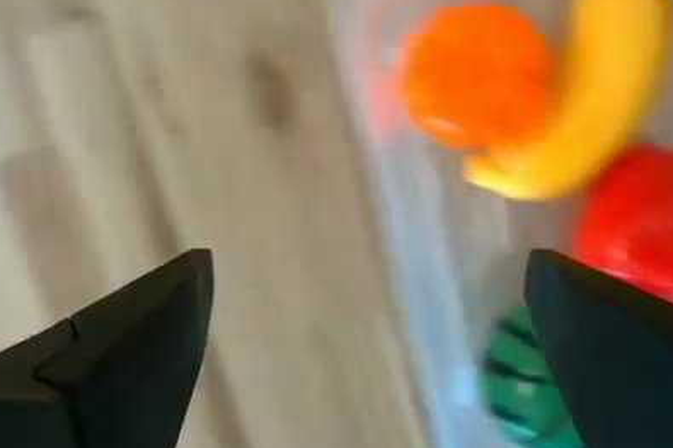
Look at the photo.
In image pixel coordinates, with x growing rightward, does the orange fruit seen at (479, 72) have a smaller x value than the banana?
Yes
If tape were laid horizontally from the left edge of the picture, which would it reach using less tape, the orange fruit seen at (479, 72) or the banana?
The orange fruit
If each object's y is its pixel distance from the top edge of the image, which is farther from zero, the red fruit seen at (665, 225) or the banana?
The red fruit
